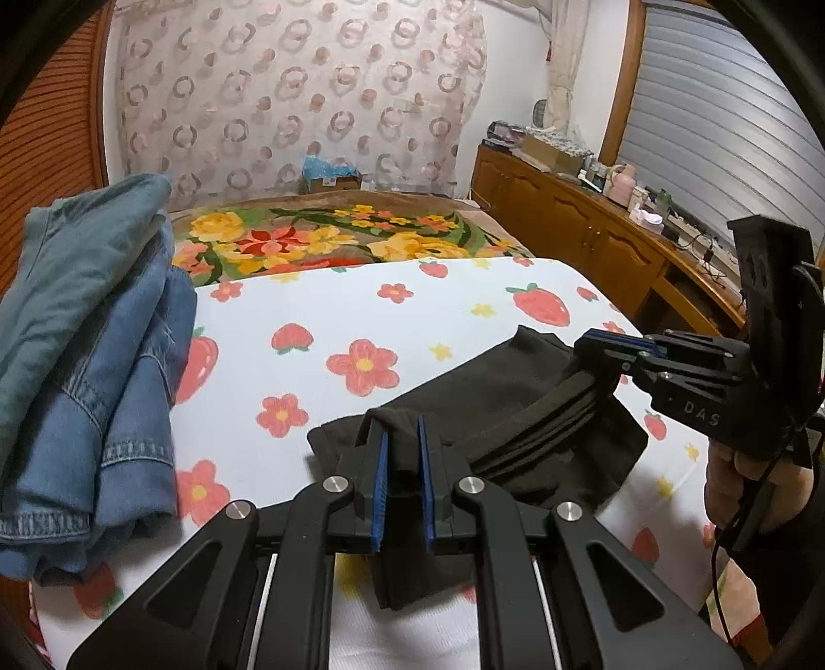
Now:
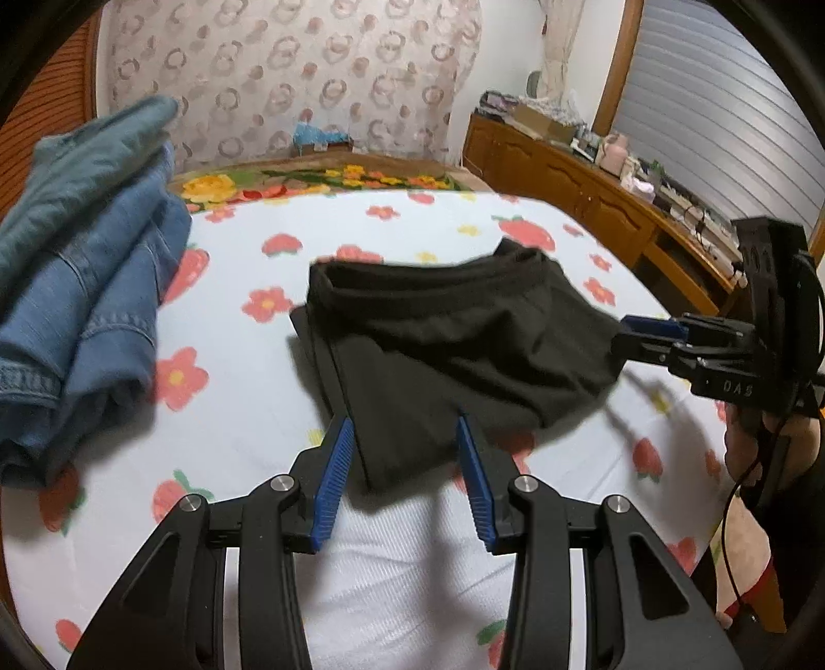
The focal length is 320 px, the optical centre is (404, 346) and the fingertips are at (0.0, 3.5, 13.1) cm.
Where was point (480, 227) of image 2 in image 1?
[494, 305]
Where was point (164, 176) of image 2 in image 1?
[163, 266]
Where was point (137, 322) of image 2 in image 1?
[155, 450]
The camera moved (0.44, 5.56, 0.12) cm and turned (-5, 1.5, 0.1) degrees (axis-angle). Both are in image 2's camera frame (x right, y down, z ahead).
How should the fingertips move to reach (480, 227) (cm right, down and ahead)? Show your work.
In image 1: (494, 305)
Lens distortion: too large to triangulate
Estimated depth: about 32.3 cm
Right of the camera: about 8.2 cm
Down from the camera: about -12.9 cm
From the fingertips = (right, down, depth) - fingertips = (8.2, -12.9, 32.3) - (0.0, 3.5, 13.1) = (8.2, -16.4, 19.2) cm
Would the fingertips close on that exact spot? no
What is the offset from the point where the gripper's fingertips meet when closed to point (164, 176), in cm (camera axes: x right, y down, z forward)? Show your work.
In image 1: (163, 266)
Lens distortion: too large to triangulate
Estimated depth: about 15.9 cm
Right of the camera: about -17.7 cm
Down from the camera: about -12.6 cm
From the fingertips = (right, down, depth) - fingertips = (-17.7, -12.6, 15.9) - (0.0, 3.5, 13.1) = (-17.7, -16.1, 2.8) cm
Would the fingertips close on that exact spot? no
